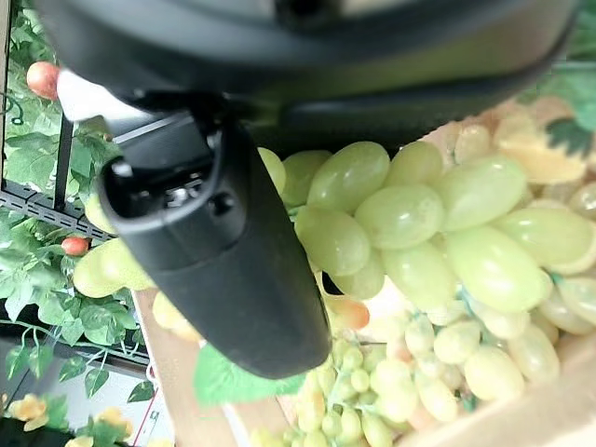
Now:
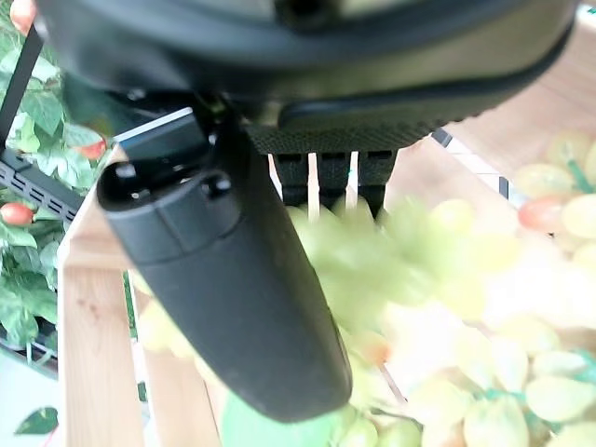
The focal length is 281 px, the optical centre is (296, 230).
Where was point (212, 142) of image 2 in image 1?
on the gripper
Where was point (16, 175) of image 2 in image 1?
[78, 218]
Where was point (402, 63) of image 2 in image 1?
on the gripper
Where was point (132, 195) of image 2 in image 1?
on the gripper
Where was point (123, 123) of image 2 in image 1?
on the gripper
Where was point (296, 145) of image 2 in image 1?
on the gripper
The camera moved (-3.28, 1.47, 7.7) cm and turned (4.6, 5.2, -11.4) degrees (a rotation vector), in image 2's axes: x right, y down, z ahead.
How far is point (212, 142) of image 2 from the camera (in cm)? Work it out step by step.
Match in image 1: it moves with the camera, so can't triangulate
Depth ≈ 5.1 cm
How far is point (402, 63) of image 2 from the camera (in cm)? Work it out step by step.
Match in image 1: it moves with the camera, so can't triangulate
Depth ≈ 4.5 cm
